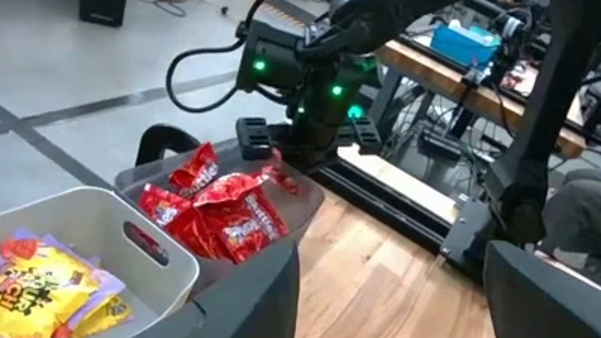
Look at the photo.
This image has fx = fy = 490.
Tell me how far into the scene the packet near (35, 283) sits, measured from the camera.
Close to 0.353 metres.
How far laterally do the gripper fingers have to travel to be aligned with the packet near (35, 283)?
I'd say 0.244 metres to the left.
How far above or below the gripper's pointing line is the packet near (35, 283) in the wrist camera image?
It's 0.135 metres down.
